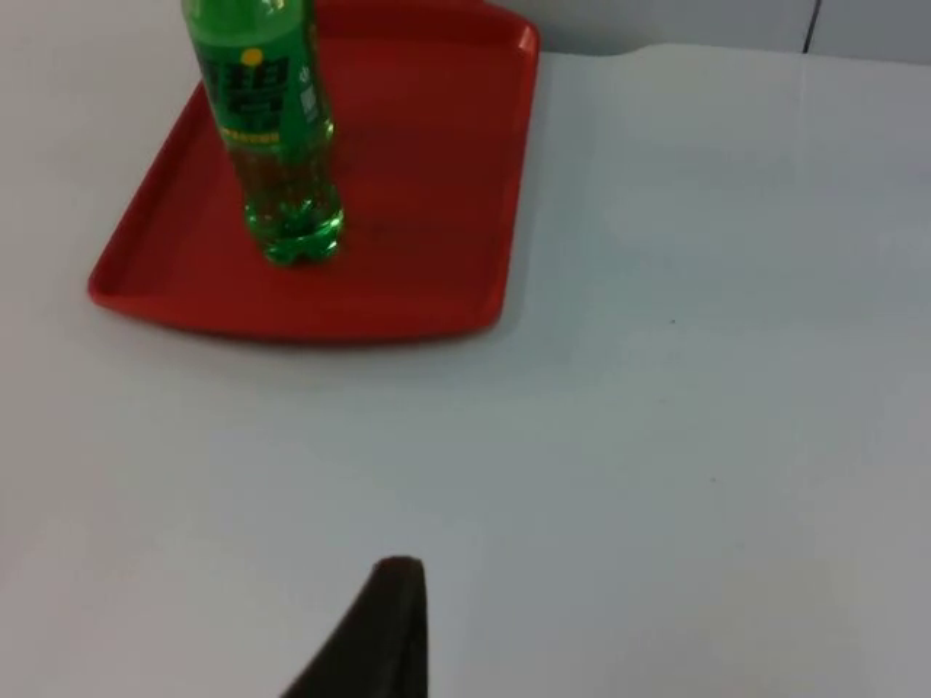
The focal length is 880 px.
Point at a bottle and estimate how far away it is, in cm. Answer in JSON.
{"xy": [253, 44], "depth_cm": 45.0}
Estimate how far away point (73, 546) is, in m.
0.445
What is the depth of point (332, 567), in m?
0.430
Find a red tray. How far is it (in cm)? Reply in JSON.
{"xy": [428, 80], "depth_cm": 69.8}
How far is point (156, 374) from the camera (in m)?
0.516
